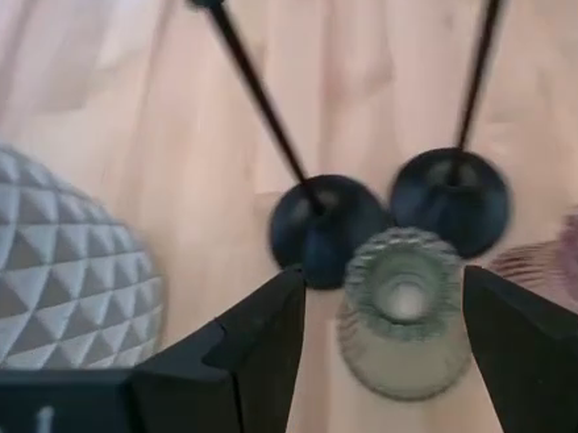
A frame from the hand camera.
1. In the wrist-mounted camera's picture, how far above or below the tool's aim does the slender black candlestick located at (464, 142) appear? Tell me briefly.
Around 21 mm up, I think.
2. Check whether the slender black candlestick located at (464, 142) lies right of the TCP. (Y/N)
Y
3. Tell me whether the jaws would still fall short of the slender black candlestick located at (464, 142) once pushed 110 mm along their axis. (Y/N)
N
